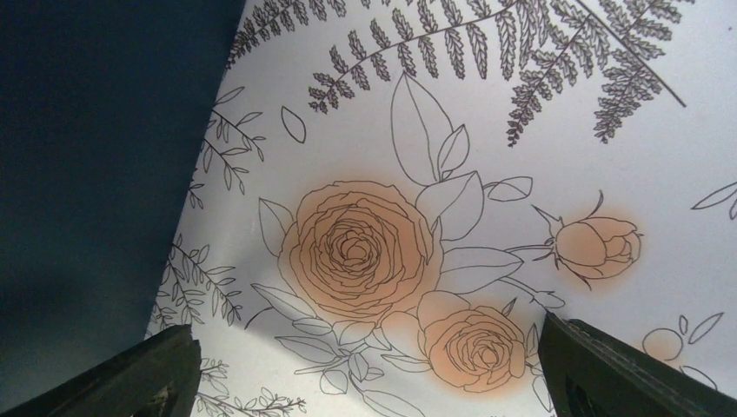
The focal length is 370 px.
### How far does the spot at pixel 195,289 sit from the spot at pixel 427,157 in inches? Roughly is fine. Write numbers in words.
three inches

### Give an estimate of the distance between the spot at pixel 130,294 and the spot at pixel 417,135. (in inches) Roughly is fine. Write numbers in words.
three inches

### Checking: how far is the spot at pixel 427,157 from my camera right now in inches? Roughly is fine. Write numbers in words.
three inches

